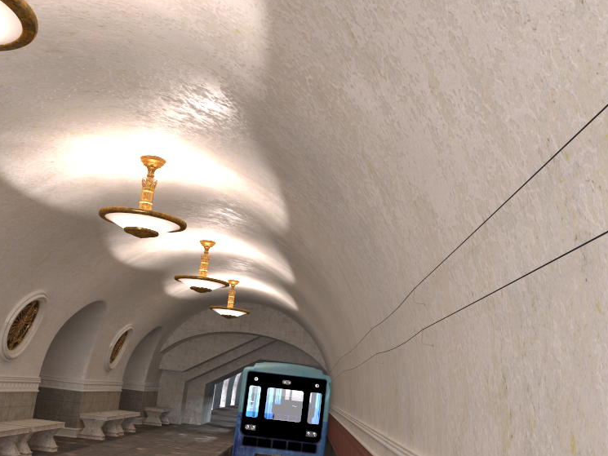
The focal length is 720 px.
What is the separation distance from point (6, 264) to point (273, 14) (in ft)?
24.9

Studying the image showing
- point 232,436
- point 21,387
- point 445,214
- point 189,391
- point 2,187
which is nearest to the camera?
point 445,214

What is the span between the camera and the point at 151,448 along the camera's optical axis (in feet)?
49.3

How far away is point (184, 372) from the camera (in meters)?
23.8

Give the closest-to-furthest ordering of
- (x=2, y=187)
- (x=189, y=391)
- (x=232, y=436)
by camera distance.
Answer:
(x=2, y=187) < (x=232, y=436) < (x=189, y=391)

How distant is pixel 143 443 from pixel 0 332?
5.83m

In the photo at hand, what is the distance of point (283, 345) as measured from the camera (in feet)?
81.4

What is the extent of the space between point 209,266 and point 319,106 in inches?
468

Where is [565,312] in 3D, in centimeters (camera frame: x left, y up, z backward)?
(-71, -23, -196)

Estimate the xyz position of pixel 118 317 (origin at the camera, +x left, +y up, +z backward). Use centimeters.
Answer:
(420, -204, -1643)

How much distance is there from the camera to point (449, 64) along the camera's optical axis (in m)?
2.42

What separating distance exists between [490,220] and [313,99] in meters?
2.14

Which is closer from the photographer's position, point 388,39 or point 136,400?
point 388,39

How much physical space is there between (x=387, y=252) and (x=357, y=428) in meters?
5.58

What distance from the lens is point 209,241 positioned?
13214 millimetres

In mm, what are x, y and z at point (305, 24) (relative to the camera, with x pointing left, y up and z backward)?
(-9, 1017, -3648)

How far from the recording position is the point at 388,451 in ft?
19.7

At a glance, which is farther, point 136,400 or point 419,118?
point 136,400

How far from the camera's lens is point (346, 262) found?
709 centimetres

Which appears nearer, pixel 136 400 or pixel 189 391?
pixel 136 400

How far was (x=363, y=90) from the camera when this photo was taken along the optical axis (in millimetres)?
3538

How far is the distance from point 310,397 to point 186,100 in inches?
469

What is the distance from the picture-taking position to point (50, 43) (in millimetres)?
5829
